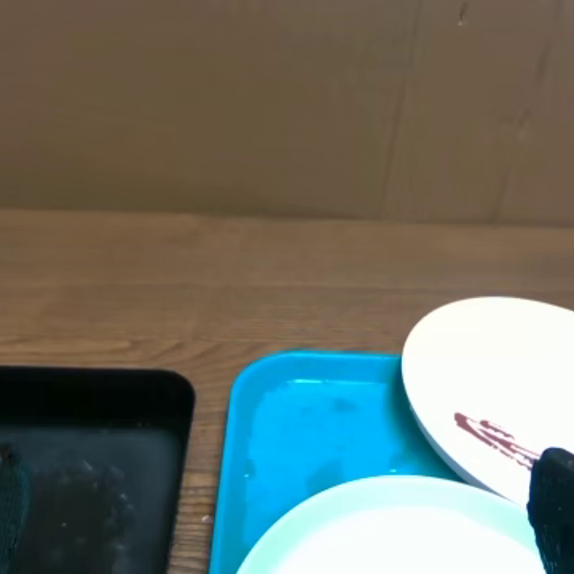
How far left/right must the TCP travel to sit in line with the black tray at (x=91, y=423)? Tell me briefly.
Maybe 114 mm left.
Forward distance along the tool axis, fingertips to the black tray? Tell me briefly.
Looks like 175 mm.
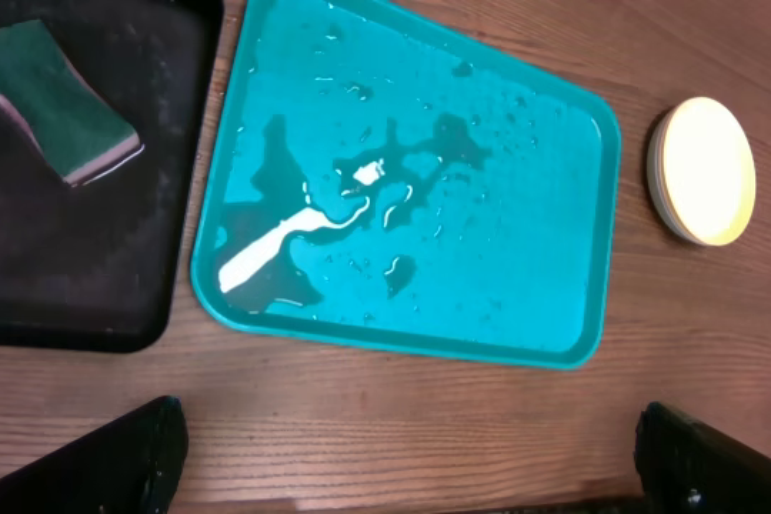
How far left/right must the TCP travel to sit in line with the green sponge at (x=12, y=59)? Tell me briefly.
Maybe 247 mm left.
Forward distance along the tool axis, fingertips to the turquoise tray at (x=404, y=234)? Tell me briefly.
Looks like 318 mm.
